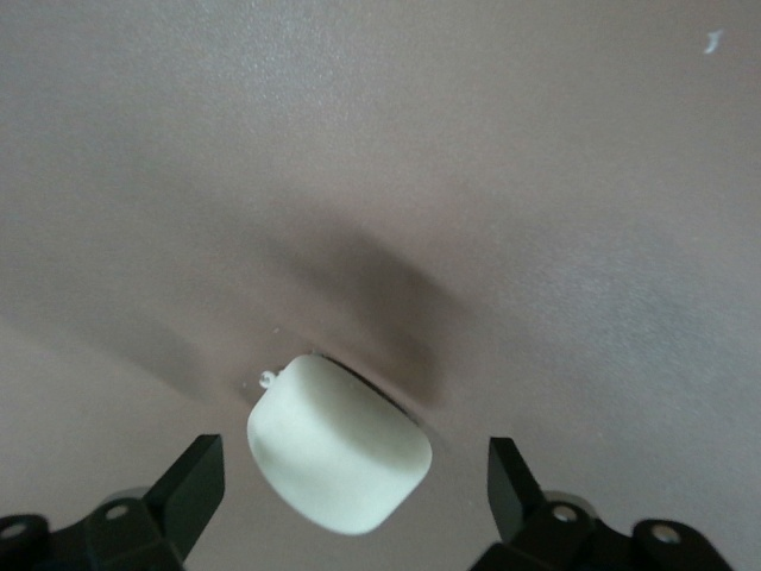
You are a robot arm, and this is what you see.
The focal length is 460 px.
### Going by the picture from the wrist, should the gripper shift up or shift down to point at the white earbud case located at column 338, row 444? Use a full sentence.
To line up on the white earbud case located at column 338, row 444, the camera view shows the gripper should go up.

